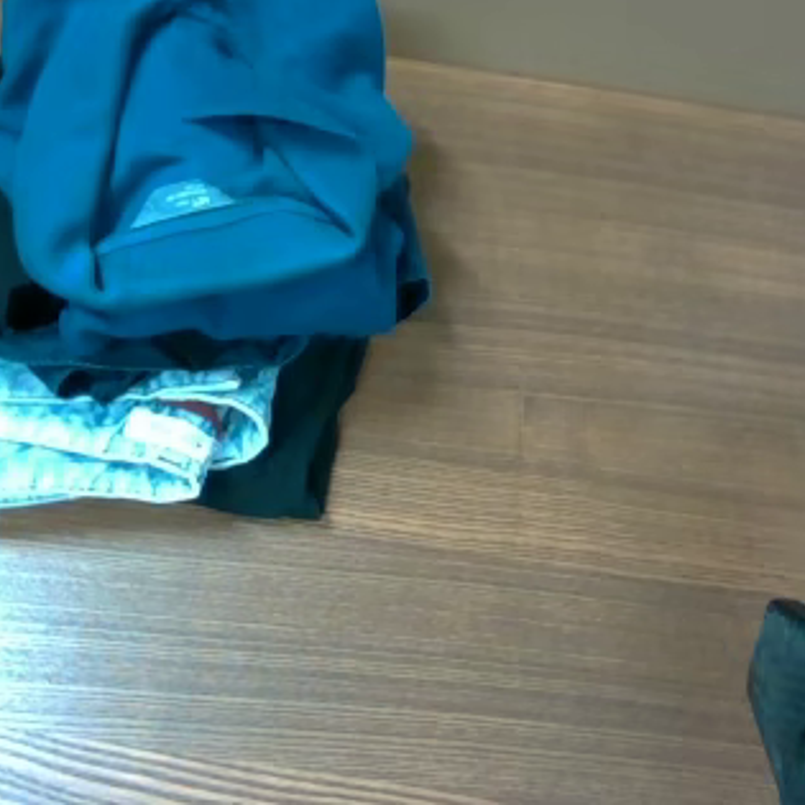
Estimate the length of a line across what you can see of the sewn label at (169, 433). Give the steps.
Actual size ≈ 4.2 cm
Edge pixels: (129, 420), (209, 447)
Apparent size = √((209 - 129)² + (447 - 420)²) = 84 px
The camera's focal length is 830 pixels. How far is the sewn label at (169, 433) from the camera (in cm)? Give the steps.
Depth = focal length · actual size / apparent size = 830 · 4.2 / 84 = 41.5 cm
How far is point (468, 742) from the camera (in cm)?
40.5
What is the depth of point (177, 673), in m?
0.409
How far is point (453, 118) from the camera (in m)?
0.615
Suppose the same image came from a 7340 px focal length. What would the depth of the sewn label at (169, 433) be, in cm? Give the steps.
Depth = focal length · actual size / apparent size = 7340 · 4.2 / 84 = 367.0 cm
